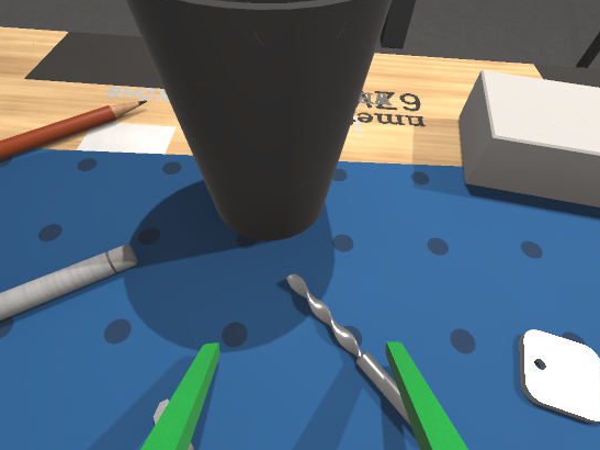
From this vantage point, how far off is the block at (x=558, y=142)? (in cm)
15.6 cm

Give me the depth of the cup at (x=262, y=77). (in cm)
8.4 cm

distance from camera to the spot at pixel (x=453, y=107)? (in cm)
22.5 cm

Which one is more in the foreground, the spot at pixel (x=53, y=183) or the pen at (x=38, y=291)?
The pen at (x=38, y=291)

Which one is deeper in the image, the spot at pixel (x=528, y=411) or the spot at pixel (x=363, y=157)?
The spot at pixel (x=363, y=157)

Need depth of the key at (x=572, y=379) from the camera. (in cm)
12.1 cm

What's the camera's distance to the spot at pixel (x=245, y=204)? (in cm)
13.2 cm

depth from camera for the spot at pixel (x=500, y=347)
(in cm)
13.0 cm

